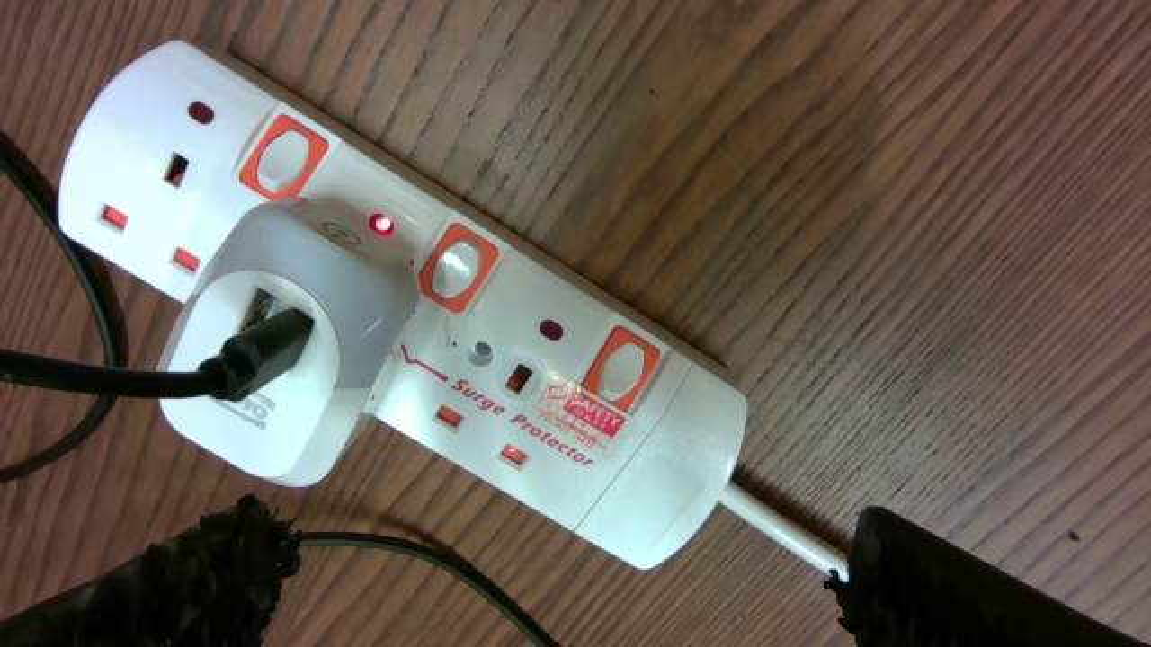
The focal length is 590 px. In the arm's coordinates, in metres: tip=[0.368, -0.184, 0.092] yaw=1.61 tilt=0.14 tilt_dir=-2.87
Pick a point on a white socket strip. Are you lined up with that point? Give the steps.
White socket strip: pixel (536, 383)
Going straight down, the gripper lands at: (580, 370)
Gap right in the image ~ -0.012 m
Gap up in the image ~ -0.005 m
Image right, in the arm's axes = (cos(yaw), sin(yaw)) = (cos(1.61), sin(1.61)) = (-0.039, 0.999)
Image up, in the arm's axes = (-sin(yaw), cos(yaw)) = (-0.999, -0.039)
Move = gap right * image right + gap up * image up = -0.012 * (-0.039, 0.999) + (-0.005) * (-0.999, -0.039) = (0.005, -0.012) m
Goal = tip + move = (0.368, -0.184) + (0.005, -0.012) = (0.373, -0.196) m
Distance to move = sqrt(0.005**2 + (-0.012)**2) = 0.013 m
Lined up (within 0.02 m)? 0.013 < 0.02, so yes
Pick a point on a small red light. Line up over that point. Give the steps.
Small red light: pixel (382, 223)
Going straight down, the gripper lands at: (580, 370)
Gap right in the image ~ -0.054 m
Gap up in the image ~ 0.040 m
Image right, in the arm's axes = (cos(yaw), sin(yaw)) = (cos(1.61), sin(1.61)) = (-0.039, 0.999)
Image up, in the arm's axes = (-sin(yaw), cos(yaw)) = (-0.999, -0.039)
Move = gap right * image right + gap up * image up = -0.054 * (-0.039, 0.999) + 0.040 * (-0.999, -0.039) = (-0.038, -0.056) m
Goal = tip + move = (0.368, -0.184) + (-0.038, -0.056) = (0.330, -0.240) m
Distance to move = sqrt((-0.038)**2 + (-0.056)**2) = 0.068 m
Already lined up (within 0.02 m)? 0.068 >= 0.02, so no
